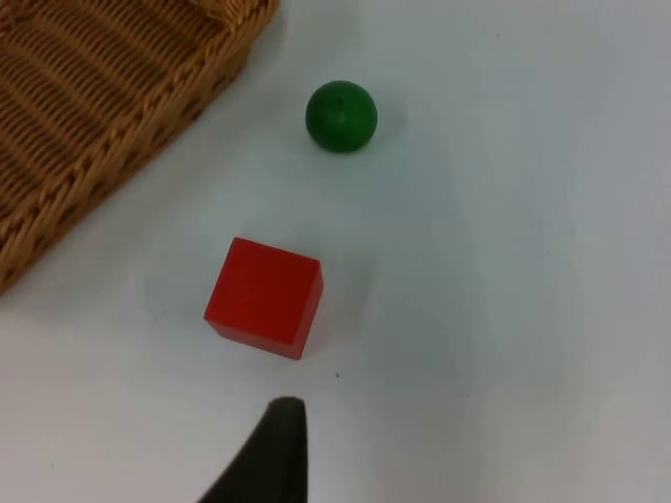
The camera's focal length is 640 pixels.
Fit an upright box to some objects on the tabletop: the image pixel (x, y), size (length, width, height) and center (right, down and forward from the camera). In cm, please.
green ball: [341, 116], [4.2, 3.6, 4.0], [0.4, -7.9, 40.4] cm

